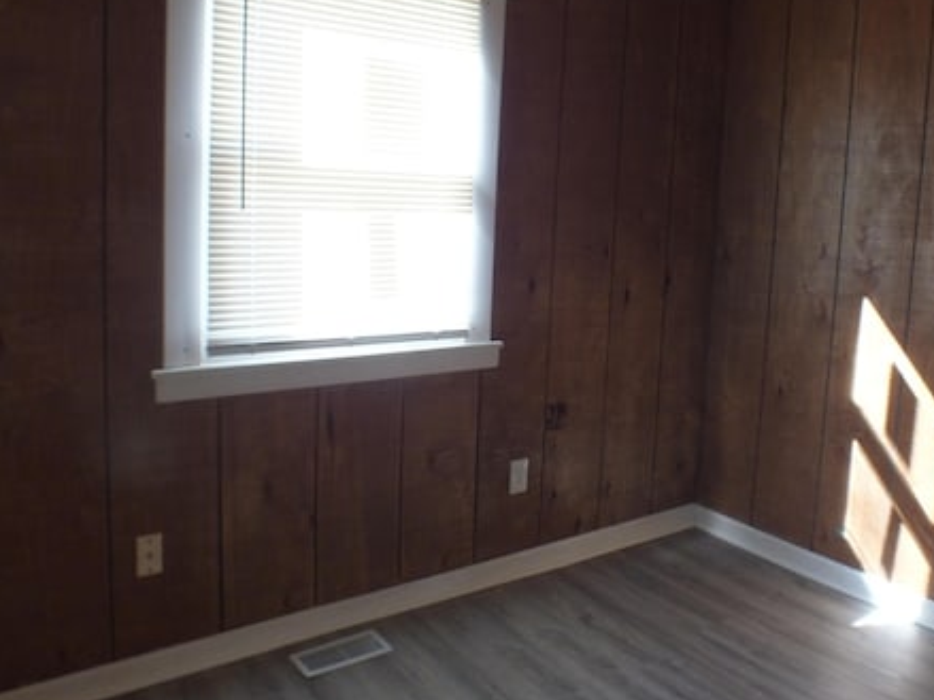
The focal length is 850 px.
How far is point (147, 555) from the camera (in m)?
2.34
